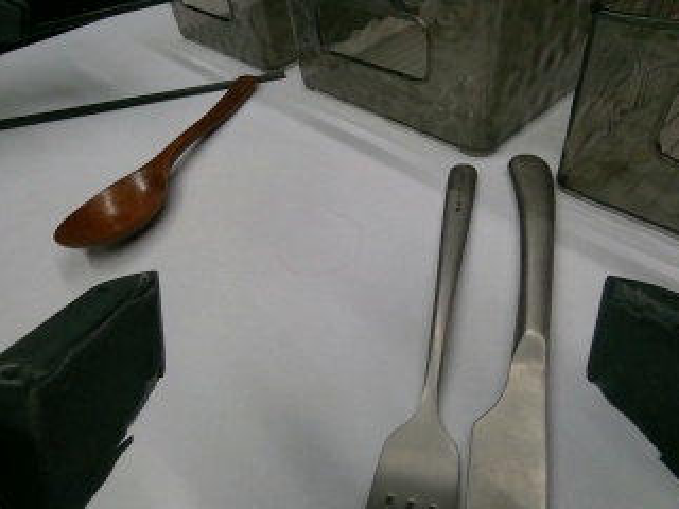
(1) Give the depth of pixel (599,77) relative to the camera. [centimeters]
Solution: 16.9 cm
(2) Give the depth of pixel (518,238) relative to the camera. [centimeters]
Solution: 19.1 cm
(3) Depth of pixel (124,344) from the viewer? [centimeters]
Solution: 7.3 cm
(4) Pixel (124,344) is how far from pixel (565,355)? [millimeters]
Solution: 136 mm
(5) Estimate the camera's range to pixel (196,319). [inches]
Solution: 7.3 in
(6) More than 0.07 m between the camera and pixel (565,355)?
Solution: yes
